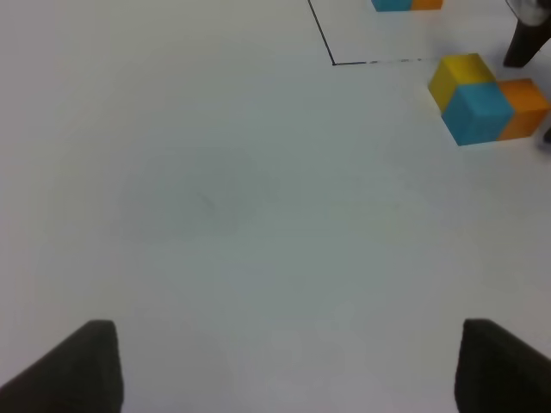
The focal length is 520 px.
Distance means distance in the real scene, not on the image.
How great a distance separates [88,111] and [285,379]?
0.926 feet

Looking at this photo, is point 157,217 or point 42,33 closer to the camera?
point 157,217

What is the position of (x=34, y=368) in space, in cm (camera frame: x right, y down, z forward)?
(-4.4, 2.9, 9.5)

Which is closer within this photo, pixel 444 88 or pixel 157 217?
pixel 157 217

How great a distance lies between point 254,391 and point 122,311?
0.337 ft

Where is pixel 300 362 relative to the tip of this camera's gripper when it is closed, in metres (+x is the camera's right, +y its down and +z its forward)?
(0.010, 0.071, 0.222)

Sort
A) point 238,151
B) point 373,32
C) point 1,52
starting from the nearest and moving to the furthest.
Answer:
point 238,151, point 1,52, point 373,32

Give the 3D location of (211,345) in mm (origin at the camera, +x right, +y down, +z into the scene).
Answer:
(-45, 90, 345)

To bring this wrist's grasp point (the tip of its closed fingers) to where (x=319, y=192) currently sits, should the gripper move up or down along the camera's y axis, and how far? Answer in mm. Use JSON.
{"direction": "up", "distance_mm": 45}

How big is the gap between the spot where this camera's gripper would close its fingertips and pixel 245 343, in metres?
0.23

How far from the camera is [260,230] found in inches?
15.86

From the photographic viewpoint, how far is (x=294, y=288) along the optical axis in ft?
1.24

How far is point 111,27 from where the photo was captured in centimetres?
52.3

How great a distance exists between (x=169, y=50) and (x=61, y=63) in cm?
9.9

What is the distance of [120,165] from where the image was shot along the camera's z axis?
423mm

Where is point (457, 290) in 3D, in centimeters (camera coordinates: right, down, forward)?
(13.2, 6.0, 39.2)

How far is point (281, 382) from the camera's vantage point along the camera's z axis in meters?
0.34

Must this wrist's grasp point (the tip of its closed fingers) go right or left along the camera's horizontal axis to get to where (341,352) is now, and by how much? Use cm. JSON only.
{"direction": "right", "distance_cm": 3.8}

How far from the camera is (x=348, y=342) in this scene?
1.172 ft

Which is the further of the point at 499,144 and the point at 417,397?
the point at 499,144

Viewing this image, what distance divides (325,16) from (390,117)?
157mm

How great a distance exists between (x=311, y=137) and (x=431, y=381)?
0.742 feet

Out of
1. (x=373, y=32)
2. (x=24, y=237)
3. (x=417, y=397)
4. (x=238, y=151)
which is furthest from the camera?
(x=373, y=32)

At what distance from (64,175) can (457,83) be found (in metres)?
0.35

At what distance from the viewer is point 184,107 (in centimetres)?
47.0

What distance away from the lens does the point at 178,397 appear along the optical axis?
1.062 ft

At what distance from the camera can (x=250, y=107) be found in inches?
18.86
